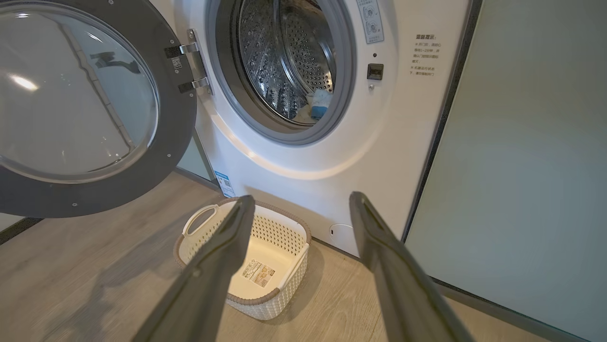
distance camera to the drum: 26.5 inches.
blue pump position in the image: Not visible.
